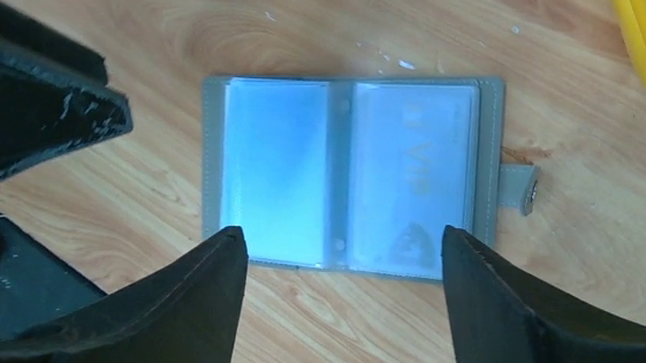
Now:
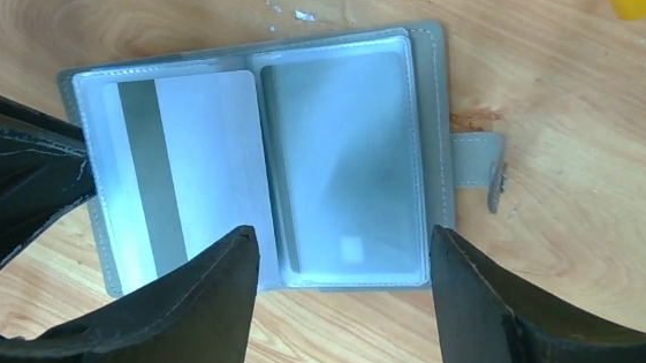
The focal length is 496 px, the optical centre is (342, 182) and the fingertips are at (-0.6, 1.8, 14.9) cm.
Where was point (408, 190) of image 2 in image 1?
[458, 203]
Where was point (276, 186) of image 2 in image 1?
[351, 183]
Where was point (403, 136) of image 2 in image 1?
[460, 160]
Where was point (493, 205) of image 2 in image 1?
[535, 225]
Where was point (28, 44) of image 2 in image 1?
[190, 63]
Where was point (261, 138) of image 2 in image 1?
[352, 147]
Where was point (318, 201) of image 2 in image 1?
[386, 202]
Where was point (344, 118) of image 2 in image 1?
[419, 140]
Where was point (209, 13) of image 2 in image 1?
[334, 55]
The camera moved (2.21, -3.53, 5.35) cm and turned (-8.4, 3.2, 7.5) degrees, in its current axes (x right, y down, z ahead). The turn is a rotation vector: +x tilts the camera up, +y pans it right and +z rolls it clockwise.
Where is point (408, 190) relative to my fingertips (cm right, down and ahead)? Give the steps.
In image 1: (458, 203)
Lens distortion: small
With the camera's turn undone = (458, 203) rotated by (8.4, -3.2, -7.5) degrees = (427, 117)
Shift in y = 117 - 190 = -73 px
Pixels from centre = 117 - 182 = -65 px
Depth = (focal length * move down - pixels from centre * move ahead) / shift = (496 * (-3.53) - (-65) * 5.35) / (-73) = (-1750.88 - (-347.75)) / (-73) = -1403.13 / (-73) = 19.2 cm
Right of the camera = (x - centre x) * depth / focal length = (408 - 342) * 19.2 / 496 = 2.6 cm
Down from the camera = (y - centre y) * depth / focal length = (190 - 182) * 19.2 / 496 = 0.3 cm
From the fingertips = (right, down, depth) - fingertips = (2.6, 0.3, 19.2) - (-0.6, 1.8, 14.9) = (3.2, -1.5, 4.3) cm
Between the fingers? no
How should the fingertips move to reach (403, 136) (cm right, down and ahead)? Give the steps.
In image 1: (460, 160)
Lens distortion: small
With the camera's turn undone = (460, 160) rotated by (8.4, -3.2, -7.5) degrees = (424, 73)
Shift in y = 73 - 136 = -63 px
Pixels from centre = 73 - 182 = -109 px
Depth = (focal length * move down - pixels from centre * move ahead) / shift = (496 * (-3.53) - (-109) * 5.35) / (-63) = (-1750.88 - (-583.15)) / (-63) = -1167.73 / (-63) = 18.5 cm
Right of the camera = (x - centre x) * depth / focal length = (403 - 342) * 18.5 / 496 = 2.3 cm
Down from the camera = (y - centre y) * depth / focal length = (136 - 182) * 18.5 / 496 = -1.7 cm
From the fingertips = (right, down, depth) - fingertips = (2.3, -1.7, 18.5) - (-0.6, 1.8, 14.9) = (2.9, -3.5, 3.6) cm
Between the fingers? no
